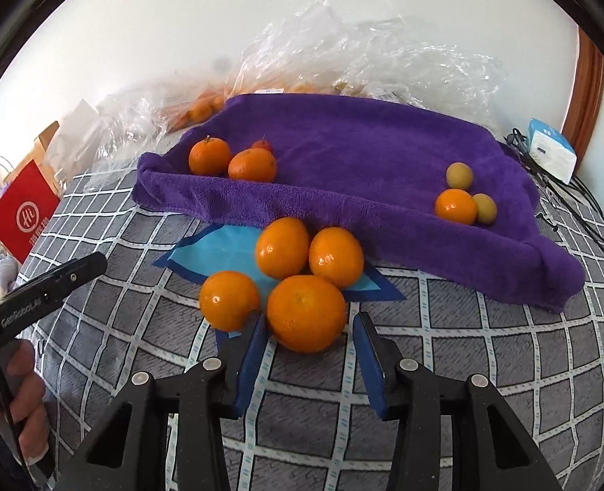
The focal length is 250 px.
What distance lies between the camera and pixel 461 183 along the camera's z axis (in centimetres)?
17.6

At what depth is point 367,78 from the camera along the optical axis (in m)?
0.290

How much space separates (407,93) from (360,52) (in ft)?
0.374

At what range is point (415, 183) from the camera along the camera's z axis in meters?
0.194

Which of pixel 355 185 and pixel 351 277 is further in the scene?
pixel 355 185

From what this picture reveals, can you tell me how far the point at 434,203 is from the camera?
17.6cm

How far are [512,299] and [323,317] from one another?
0.133m

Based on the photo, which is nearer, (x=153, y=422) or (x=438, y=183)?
(x=153, y=422)

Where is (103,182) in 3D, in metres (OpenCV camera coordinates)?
(-0.282, -0.093, 0.258)

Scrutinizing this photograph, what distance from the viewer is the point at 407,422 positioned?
0.049 metres

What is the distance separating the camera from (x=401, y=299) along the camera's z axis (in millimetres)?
136

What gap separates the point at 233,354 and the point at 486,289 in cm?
15.2

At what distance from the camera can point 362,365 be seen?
0.294 feet

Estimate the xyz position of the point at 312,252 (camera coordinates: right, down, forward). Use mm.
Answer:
(6, 4, 135)

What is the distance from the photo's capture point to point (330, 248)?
0.431 ft

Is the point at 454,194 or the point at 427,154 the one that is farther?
the point at 427,154

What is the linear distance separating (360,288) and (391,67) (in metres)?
0.340

